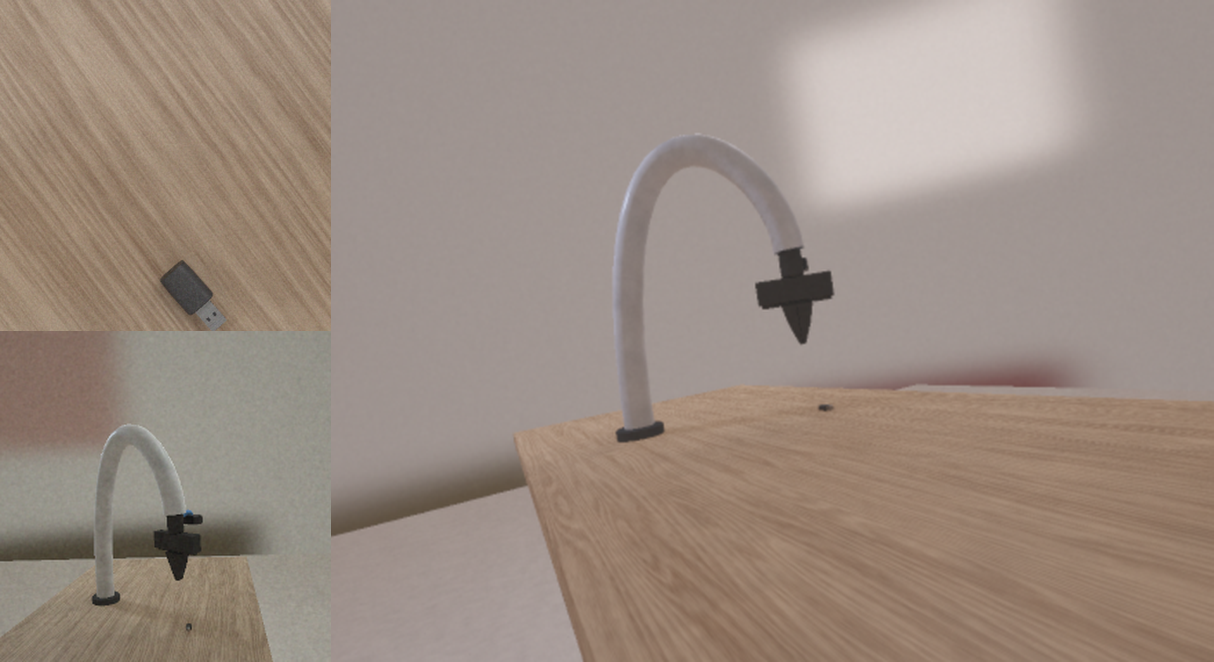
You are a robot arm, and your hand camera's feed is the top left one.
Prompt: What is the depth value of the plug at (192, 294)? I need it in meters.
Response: 0.251 m or so.

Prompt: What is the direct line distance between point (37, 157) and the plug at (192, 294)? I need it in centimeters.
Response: 9.1 cm or so.

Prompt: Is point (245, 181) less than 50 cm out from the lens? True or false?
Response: True

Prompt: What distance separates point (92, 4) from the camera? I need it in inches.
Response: It's roughly 10.3 in from the lens.

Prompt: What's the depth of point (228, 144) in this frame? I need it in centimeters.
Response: Roughly 26.3 cm.

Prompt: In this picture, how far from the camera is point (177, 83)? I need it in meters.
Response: Depth: 0.262 m.

